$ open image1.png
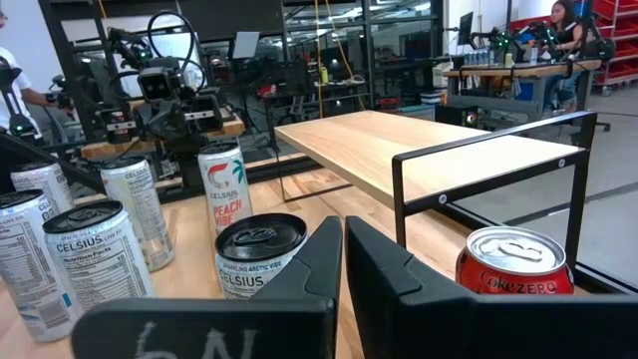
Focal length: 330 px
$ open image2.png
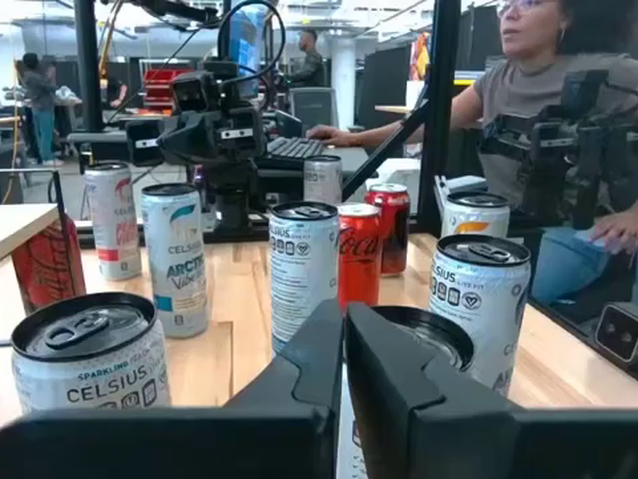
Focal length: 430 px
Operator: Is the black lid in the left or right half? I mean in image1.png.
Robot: left
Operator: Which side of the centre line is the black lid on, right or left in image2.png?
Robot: left
